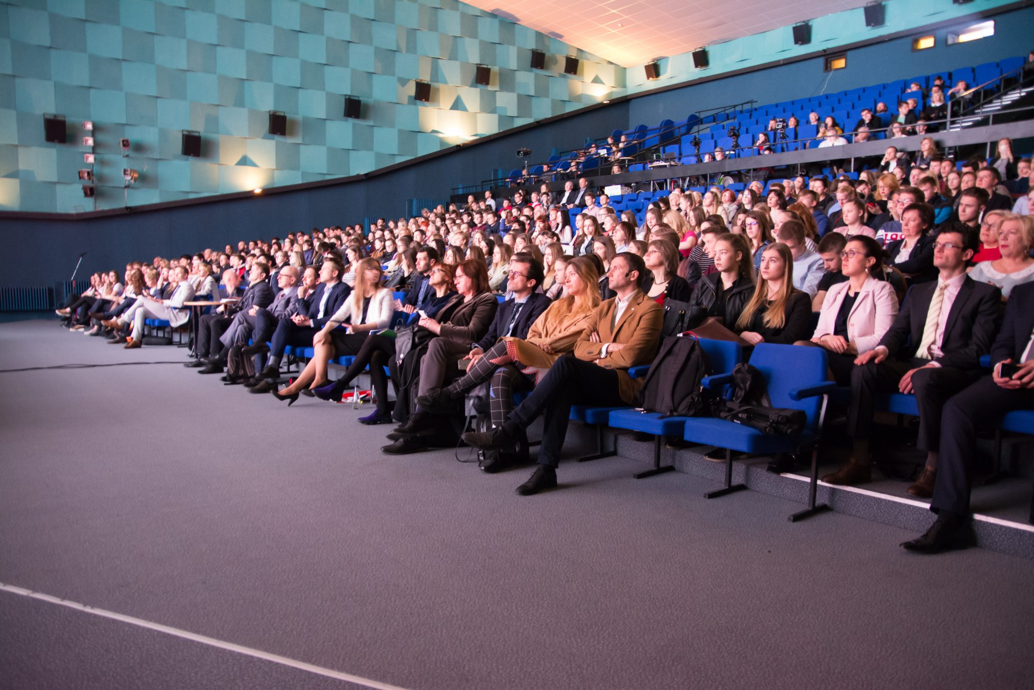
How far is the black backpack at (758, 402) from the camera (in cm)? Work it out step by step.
Edges: (725, 401), (803, 429)
Physical size ≈ 32.1 cm
Size in the image = √((803 - 725)² + (429 - 401)²) = 83 px
Focal length ≈ 740 px
Depth = focal length × physical size / size in the image = 740 × 32.1 / 83 = 286.2 cm
